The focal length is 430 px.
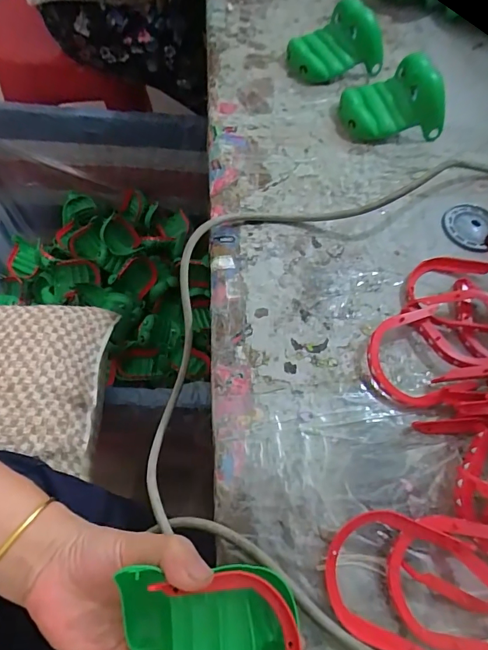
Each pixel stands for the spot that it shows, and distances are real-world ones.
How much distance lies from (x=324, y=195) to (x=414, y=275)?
0.375ft

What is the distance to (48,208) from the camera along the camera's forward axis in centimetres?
101.7

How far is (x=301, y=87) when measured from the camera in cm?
46.6

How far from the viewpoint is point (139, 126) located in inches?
31.86

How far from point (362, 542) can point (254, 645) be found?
94 mm

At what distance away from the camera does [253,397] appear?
326 mm

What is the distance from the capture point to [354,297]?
0.371m

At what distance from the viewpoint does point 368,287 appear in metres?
0.377

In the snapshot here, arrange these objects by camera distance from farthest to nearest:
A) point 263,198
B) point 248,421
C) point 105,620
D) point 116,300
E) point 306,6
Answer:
point 116,300 → point 306,6 → point 263,198 → point 248,421 → point 105,620

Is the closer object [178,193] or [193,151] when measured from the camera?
[193,151]

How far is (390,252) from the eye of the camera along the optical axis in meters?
0.396

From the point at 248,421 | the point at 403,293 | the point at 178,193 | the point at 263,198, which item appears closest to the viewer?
the point at 248,421

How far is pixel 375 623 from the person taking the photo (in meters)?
0.258

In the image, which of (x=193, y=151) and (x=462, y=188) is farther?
(x=193, y=151)

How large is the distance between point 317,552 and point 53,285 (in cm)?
81.8

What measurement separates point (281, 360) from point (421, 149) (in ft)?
0.912

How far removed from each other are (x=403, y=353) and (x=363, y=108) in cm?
25.6

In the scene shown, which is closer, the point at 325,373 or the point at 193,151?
the point at 325,373

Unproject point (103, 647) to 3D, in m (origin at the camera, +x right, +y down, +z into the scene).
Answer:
(-0.081, 0.187, 0.240)

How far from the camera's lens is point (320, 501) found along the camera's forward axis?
292mm

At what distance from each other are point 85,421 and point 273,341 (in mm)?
274

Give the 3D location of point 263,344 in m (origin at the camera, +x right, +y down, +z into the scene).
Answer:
(0.015, 0.016, 0.347)

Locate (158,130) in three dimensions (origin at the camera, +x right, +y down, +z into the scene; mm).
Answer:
(-159, -362, 810)
